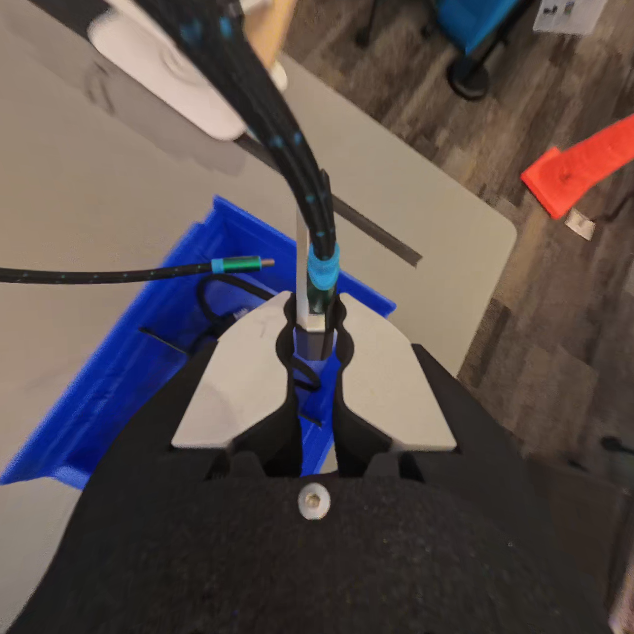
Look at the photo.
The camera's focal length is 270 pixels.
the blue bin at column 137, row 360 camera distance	27.0 centimetres
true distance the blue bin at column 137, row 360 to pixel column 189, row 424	25.3 centimetres
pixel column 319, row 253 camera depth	8.5 centimetres
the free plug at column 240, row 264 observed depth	19.7 centimetres
